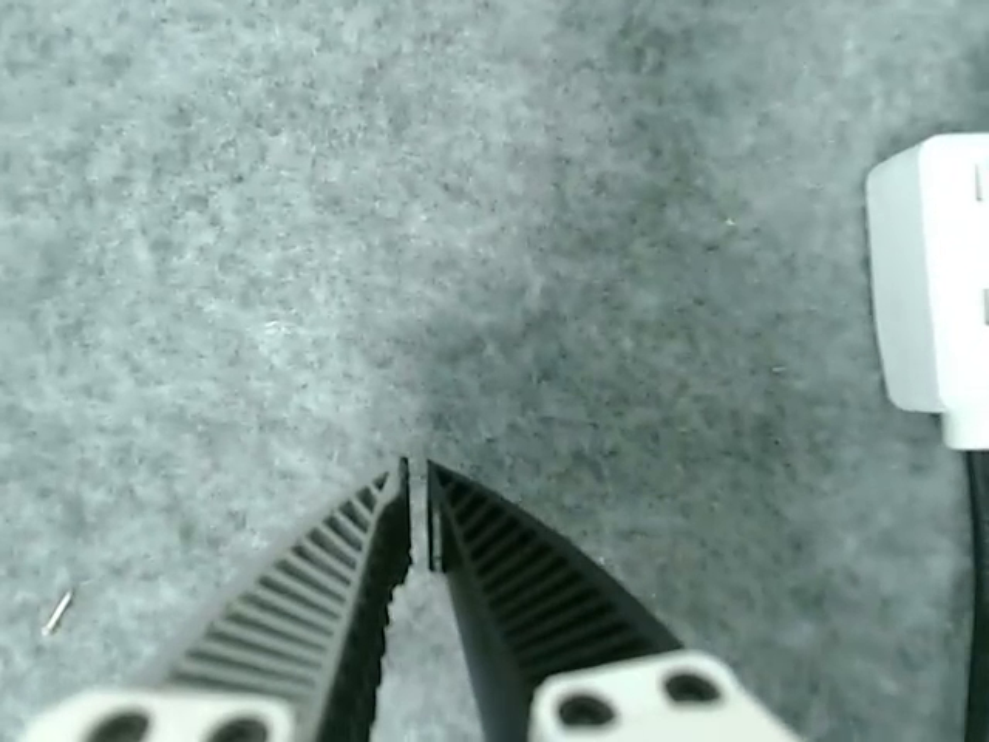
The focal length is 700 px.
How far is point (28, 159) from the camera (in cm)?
14.8
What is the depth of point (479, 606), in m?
0.09
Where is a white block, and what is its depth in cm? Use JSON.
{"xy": [927, 279], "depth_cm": 12.3}
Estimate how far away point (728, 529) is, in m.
0.14
